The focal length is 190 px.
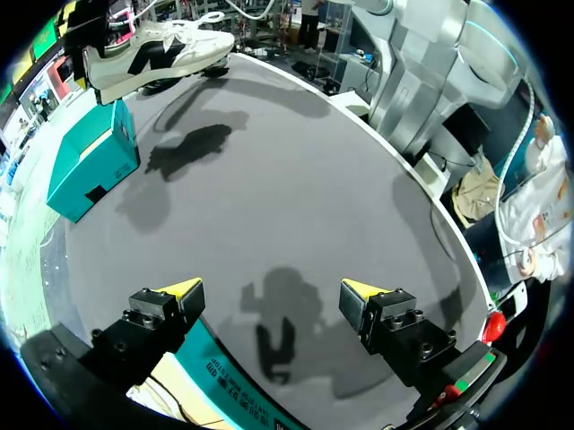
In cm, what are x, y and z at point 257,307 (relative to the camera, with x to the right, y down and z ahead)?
(-4.0, 15.8, 29.4)

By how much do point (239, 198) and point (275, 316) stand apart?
23.6cm

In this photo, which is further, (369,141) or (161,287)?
(369,141)

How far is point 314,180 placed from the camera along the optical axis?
0.41 m

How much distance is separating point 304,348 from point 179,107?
2.449ft

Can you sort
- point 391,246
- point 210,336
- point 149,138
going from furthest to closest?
point 149,138, point 391,246, point 210,336

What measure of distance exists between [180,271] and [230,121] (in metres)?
0.41

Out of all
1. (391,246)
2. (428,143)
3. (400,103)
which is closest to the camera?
(391,246)

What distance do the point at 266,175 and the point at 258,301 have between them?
255mm

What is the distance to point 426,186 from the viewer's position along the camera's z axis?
1.429 feet

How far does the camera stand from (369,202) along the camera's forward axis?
0.39m

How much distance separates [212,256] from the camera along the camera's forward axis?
1.063ft

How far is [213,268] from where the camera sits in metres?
0.32

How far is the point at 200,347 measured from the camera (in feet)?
0.67

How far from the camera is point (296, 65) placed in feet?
6.87

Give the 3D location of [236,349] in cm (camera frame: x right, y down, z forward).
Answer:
(-7.8, 23.2, 25.9)

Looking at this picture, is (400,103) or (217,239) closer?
(217,239)

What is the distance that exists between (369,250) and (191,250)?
13.68 inches

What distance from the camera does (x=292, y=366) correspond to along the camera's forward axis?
0.824 ft

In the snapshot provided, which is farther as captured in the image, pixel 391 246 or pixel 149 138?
pixel 149 138

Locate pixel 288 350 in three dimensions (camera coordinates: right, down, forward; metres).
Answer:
(0.012, 0.233, 0.264)

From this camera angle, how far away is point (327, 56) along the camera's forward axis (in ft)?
5.28

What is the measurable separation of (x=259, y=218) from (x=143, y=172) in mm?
337
